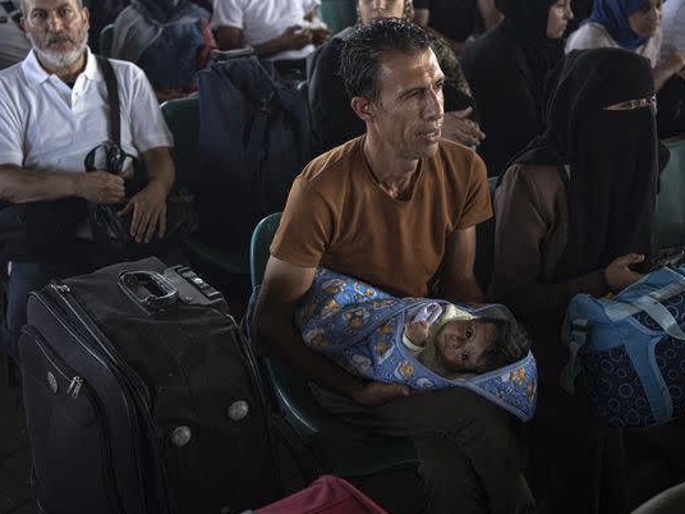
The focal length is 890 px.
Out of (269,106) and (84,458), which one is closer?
(84,458)

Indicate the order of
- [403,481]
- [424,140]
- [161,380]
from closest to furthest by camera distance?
[161,380] < [424,140] < [403,481]

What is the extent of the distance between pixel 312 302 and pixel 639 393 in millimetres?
761

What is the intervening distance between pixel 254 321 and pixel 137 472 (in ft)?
1.56

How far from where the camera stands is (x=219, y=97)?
3054mm

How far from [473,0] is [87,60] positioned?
2.75m

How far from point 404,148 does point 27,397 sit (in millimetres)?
1022

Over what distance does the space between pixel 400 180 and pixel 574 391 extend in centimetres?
67

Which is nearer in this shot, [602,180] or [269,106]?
[602,180]

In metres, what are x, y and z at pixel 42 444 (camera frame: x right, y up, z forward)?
(-0.64, -0.40, 1.94)

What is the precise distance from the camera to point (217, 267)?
10.2 ft

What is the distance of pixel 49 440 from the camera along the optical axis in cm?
190

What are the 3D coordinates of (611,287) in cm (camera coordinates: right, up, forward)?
(68, -8, 223)

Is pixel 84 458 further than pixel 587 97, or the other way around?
pixel 587 97

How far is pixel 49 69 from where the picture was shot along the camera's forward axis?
117 inches

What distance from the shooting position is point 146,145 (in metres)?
3.13

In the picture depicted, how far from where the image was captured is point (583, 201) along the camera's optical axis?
2.28 metres

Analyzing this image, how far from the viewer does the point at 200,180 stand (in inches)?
124

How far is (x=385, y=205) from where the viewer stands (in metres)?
2.12

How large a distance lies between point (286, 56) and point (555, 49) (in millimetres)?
1662

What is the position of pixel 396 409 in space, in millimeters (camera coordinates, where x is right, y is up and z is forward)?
(120, -336, 1963)

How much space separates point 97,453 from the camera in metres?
1.75

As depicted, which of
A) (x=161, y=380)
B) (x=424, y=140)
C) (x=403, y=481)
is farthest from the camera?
(x=403, y=481)
